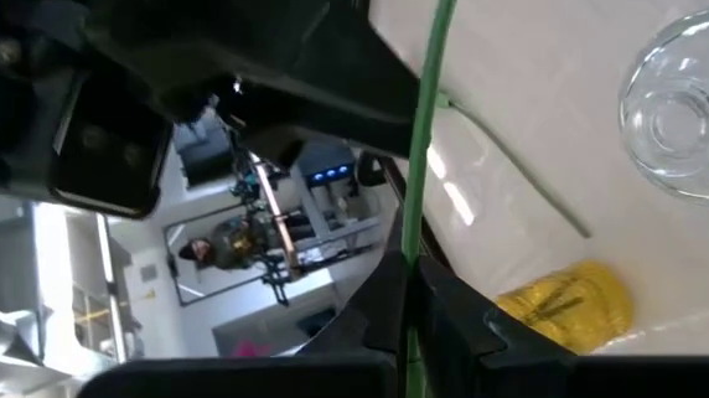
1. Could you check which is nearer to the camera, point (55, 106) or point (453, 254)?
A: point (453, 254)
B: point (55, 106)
B
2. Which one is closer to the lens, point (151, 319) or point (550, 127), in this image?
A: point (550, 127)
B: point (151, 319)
A
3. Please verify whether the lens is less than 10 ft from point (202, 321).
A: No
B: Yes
A
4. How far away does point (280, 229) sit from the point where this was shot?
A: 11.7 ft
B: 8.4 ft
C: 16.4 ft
A
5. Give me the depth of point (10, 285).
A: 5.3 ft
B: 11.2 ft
B
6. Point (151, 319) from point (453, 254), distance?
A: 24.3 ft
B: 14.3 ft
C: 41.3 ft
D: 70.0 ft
B
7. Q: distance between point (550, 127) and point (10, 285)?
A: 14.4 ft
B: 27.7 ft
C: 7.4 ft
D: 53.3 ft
A
